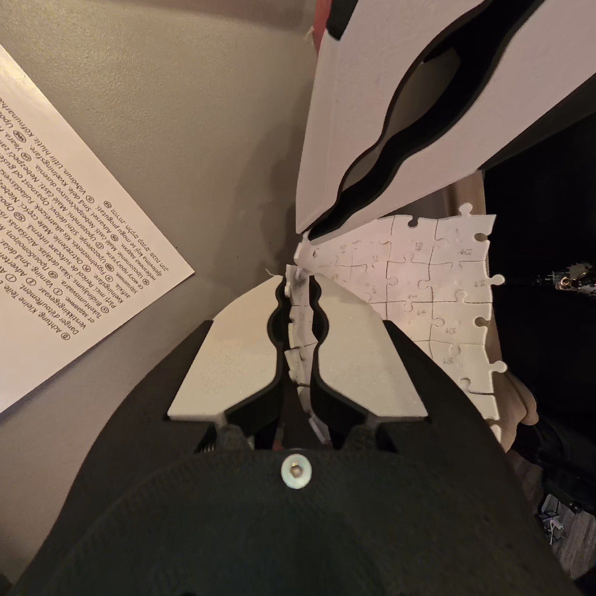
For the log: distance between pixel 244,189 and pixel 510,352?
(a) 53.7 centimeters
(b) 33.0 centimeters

(b)

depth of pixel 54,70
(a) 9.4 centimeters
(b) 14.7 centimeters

(a)

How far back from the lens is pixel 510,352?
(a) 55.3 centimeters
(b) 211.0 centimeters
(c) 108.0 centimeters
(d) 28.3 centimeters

(d)

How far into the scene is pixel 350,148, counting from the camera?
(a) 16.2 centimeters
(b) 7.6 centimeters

(b)

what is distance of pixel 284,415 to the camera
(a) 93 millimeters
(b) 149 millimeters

(b)

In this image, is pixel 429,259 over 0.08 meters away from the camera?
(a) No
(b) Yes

(b)

